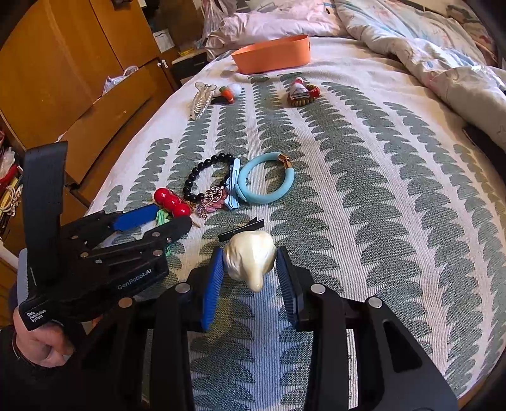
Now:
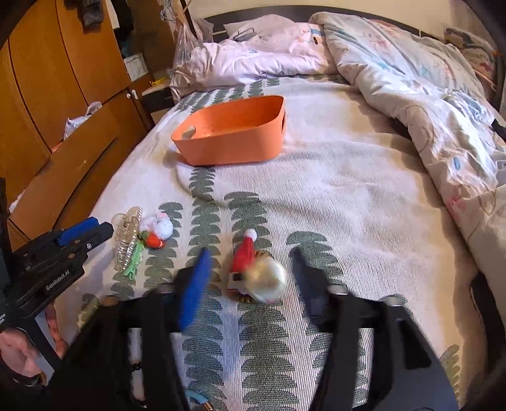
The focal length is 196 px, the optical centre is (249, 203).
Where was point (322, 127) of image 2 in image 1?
[336, 56]
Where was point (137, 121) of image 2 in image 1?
[167, 86]
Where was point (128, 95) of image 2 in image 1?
[158, 64]
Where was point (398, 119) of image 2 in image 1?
[390, 52]
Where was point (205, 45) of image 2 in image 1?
[236, 14]
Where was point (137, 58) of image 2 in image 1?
[163, 33]
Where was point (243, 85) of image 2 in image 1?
hidden
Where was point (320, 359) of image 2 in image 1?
[360, 115]
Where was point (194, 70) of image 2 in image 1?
[228, 33]
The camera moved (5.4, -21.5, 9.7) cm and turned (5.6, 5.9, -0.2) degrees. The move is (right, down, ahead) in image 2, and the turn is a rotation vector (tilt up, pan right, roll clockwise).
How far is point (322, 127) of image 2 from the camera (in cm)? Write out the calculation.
Match in image 1: (336, 56)
Lens distortion: too large to triangulate
Depth by eye ≈ 35.5 cm
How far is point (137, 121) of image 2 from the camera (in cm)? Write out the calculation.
Match in image 1: (167, 86)
Lens distortion: too large to triangulate
Depth by eye ≈ 126.7 cm
